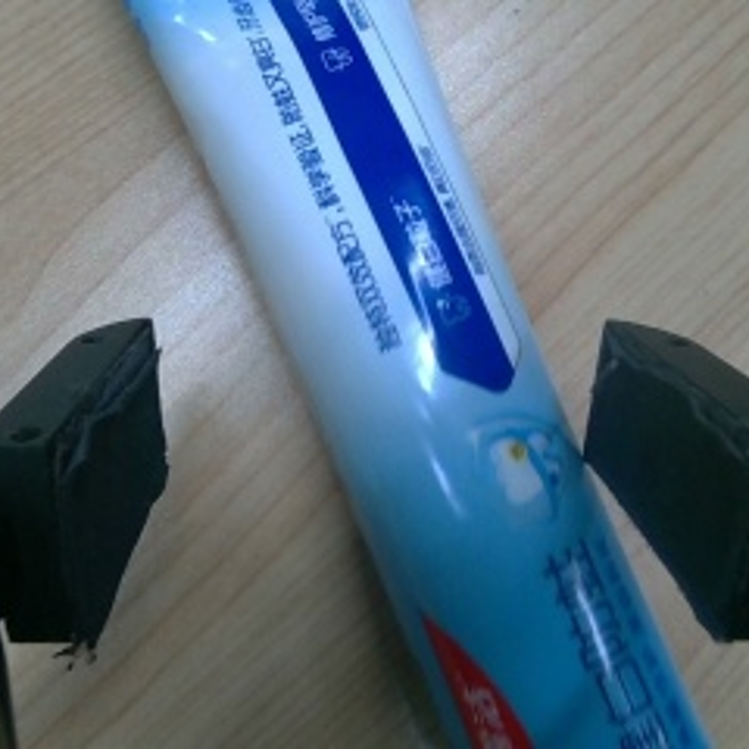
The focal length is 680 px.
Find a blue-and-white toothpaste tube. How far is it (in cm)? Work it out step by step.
Pixel: (298, 79)
Opposite edges: (319, 415), (528, 323)
Size in the image = √((528 - 319)² + (415 - 323)²) = 228 px
Actual size ≈ 3.6 cm
Depth = focal length · actual size / size in the image = 680 · 3.6 / 228 = 10.7 cm
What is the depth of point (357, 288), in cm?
10.3
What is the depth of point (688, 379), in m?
0.080
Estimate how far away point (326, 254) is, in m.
0.105
